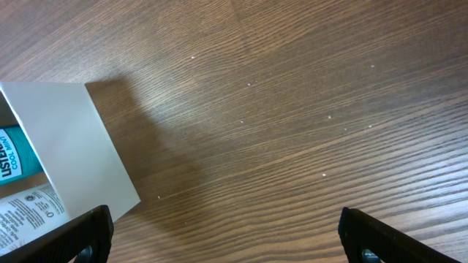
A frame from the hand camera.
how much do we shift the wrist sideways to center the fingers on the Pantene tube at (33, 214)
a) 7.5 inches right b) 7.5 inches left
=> b
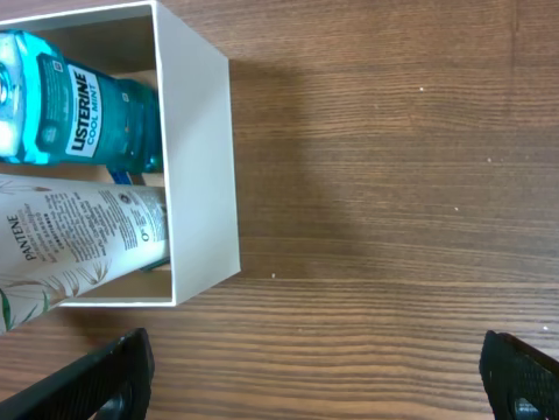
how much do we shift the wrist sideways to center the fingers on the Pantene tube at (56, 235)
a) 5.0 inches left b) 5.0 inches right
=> a
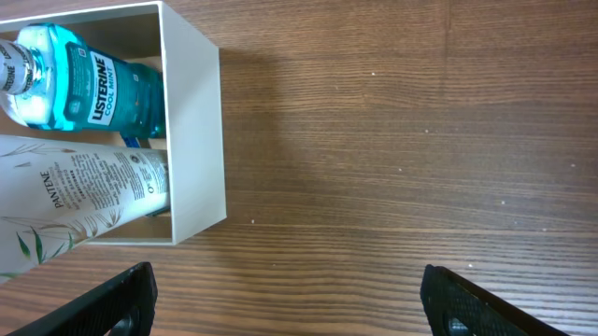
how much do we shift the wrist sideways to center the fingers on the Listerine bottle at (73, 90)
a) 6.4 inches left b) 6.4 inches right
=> a
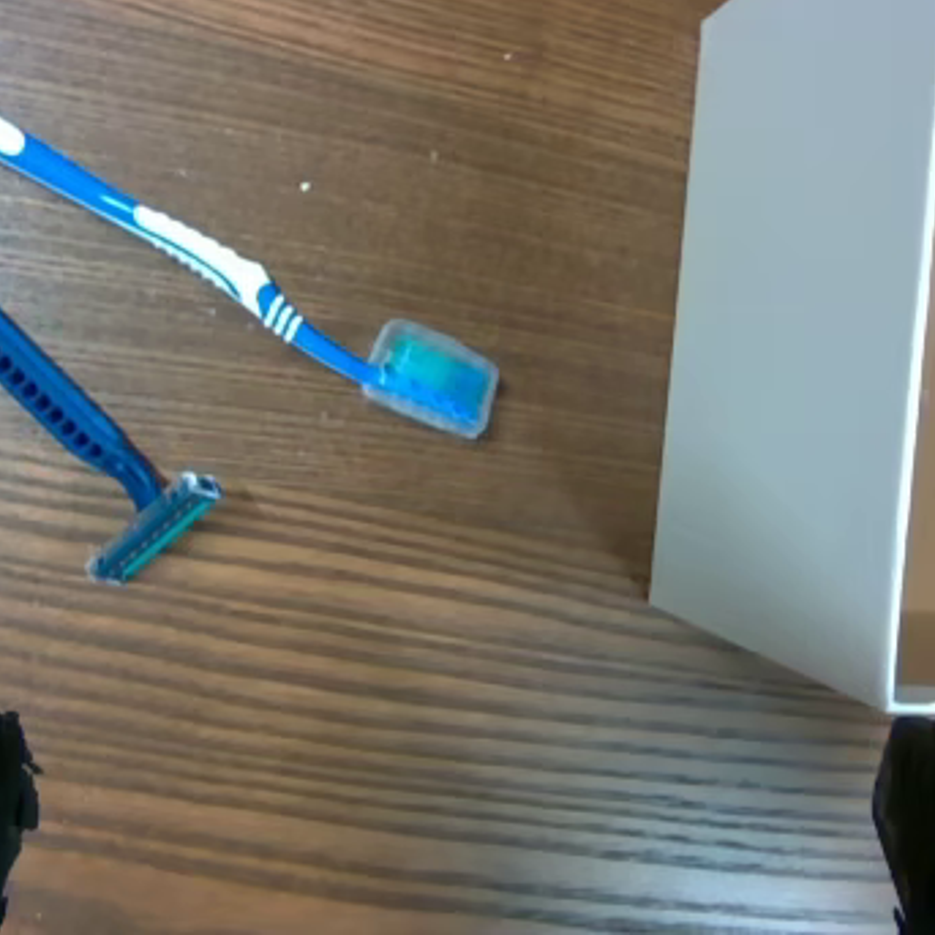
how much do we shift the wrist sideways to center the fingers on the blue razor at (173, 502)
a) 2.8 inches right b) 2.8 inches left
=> b
